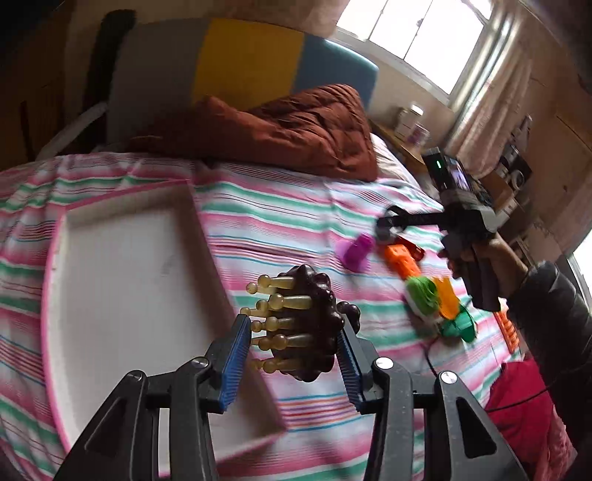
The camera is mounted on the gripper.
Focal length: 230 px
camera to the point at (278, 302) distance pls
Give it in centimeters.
about 11.1 centimeters
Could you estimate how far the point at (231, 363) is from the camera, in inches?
about 3.2 inches
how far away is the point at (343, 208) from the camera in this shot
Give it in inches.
about 15.3 inches
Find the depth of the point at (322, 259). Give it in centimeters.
about 29.8 centimeters
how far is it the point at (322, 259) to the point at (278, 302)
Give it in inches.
about 7.6 inches
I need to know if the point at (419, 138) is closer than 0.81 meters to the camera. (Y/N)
N
